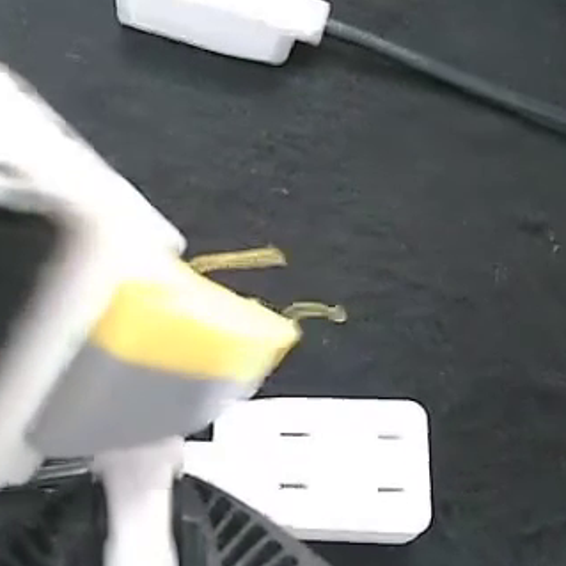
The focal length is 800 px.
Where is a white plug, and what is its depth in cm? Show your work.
Position in the image: (245, 18)
Edge pixels: (121, 21), (325, 21)
Size in pixels = 325 - 121 = 204 px
Actual size ≈ 6.0 cm
Depth = focal length * actual size / size in pixels = 800 * 6.0 / 204 = 23.5 cm
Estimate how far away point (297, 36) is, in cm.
23.4
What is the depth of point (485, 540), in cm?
19.8
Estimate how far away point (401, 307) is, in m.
0.216
